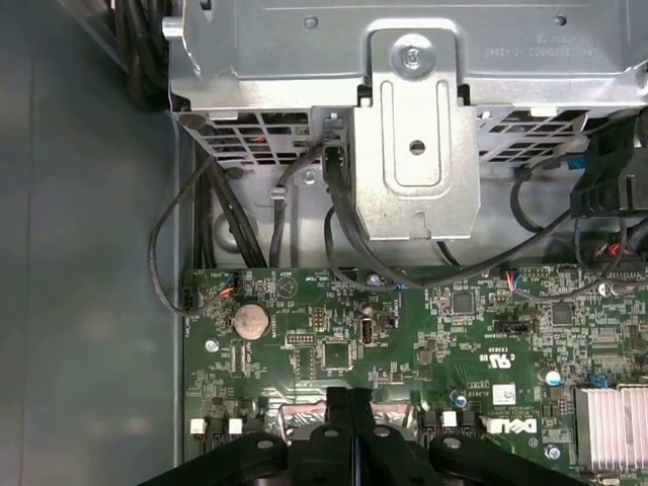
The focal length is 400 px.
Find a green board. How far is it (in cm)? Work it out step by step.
Pixel: (437, 346)
Endpoints: (184, 361), (639, 379)
Apparent size = sqrt((639 - 184)^2 + (379 - 361)^2) = 455 px
Actual size ≈ 26.4 cm
Depth = focal length * actual size / apparent size = 400 * 26.4 / 455 = 23.2 cm
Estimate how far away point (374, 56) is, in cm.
15.7
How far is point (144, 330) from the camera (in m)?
0.190
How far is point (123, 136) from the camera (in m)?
0.173
